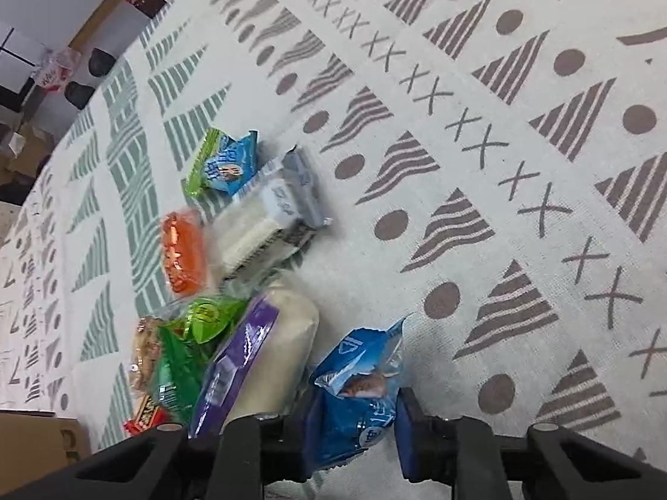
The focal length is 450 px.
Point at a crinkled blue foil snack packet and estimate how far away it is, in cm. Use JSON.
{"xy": [359, 376], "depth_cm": 13.3}
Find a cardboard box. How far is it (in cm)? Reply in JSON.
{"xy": [6, 450], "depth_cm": 23.1}
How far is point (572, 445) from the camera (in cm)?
8.1
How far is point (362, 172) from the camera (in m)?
0.23
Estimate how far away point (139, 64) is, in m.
0.42
